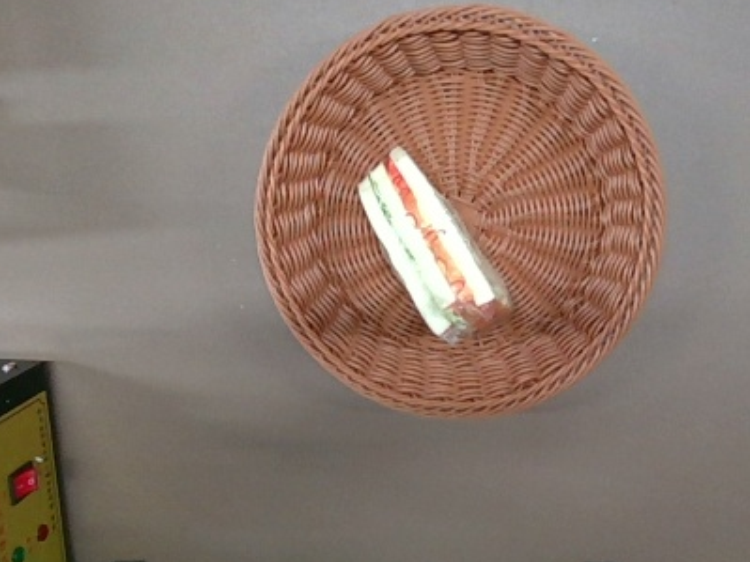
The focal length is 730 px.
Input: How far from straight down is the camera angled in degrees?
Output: 12
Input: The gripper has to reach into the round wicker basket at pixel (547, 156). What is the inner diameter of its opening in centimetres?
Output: 27.6
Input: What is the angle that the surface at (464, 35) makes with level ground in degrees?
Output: 65
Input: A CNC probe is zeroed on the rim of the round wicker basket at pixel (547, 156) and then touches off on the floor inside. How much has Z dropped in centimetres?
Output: 4.5
